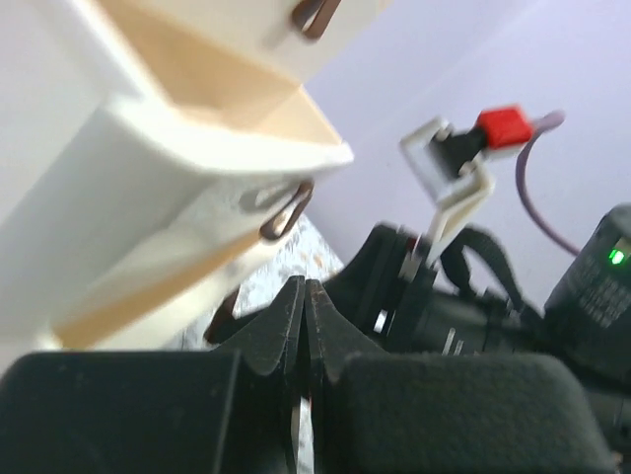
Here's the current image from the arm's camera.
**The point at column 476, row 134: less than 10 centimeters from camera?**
No

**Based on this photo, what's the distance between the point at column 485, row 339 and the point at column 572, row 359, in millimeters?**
34 millimeters

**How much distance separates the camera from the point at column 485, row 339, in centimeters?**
18.1 centimeters

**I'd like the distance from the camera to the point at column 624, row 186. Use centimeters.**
56.3 centimeters

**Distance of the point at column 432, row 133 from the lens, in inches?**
7.3 inches

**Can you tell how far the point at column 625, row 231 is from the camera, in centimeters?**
14.2 centimeters

